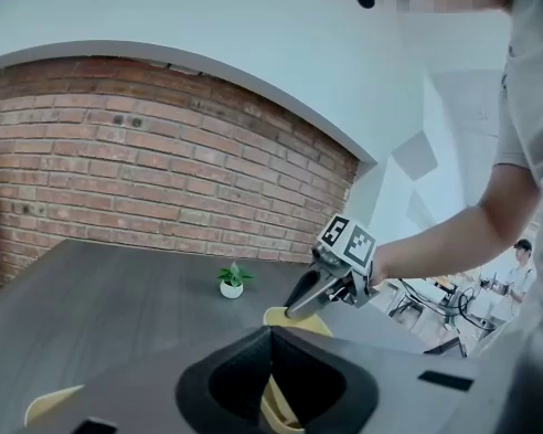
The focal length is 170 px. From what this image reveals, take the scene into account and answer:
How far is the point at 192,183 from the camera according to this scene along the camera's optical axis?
1.925 ft

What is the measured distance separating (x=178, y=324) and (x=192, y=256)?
357mm

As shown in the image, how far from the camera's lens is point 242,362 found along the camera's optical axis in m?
0.062

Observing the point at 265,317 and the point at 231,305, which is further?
the point at 231,305

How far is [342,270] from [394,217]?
0.929 meters

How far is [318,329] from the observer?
240mm

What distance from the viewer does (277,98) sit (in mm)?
584

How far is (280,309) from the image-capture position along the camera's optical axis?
9.58 inches

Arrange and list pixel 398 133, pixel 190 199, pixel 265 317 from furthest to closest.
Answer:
pixel 398 133, pixel 190 199, pixel 265 317

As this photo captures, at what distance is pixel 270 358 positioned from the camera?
3.28 inches

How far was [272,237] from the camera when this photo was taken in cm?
78.6

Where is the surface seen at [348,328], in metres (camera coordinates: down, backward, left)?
(0.326, -0.402, -0.235)

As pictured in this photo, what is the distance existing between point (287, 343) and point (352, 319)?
0.532 m

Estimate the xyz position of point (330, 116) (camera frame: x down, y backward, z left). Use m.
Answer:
(-0.420, -0.634, -0.241)

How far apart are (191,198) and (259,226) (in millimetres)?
315

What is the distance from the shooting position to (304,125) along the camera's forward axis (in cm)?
74.5

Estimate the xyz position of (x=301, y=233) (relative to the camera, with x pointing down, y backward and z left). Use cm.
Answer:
(8.6, -86.4, -16.0)

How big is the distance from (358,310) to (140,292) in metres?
0.704

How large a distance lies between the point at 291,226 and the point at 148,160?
67.3cm

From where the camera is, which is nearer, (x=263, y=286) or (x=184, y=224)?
(x=263, y=286)

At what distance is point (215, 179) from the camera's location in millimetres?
623

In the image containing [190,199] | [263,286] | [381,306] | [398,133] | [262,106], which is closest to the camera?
[263,286]

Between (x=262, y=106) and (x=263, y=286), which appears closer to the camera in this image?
(x=263, y=286)
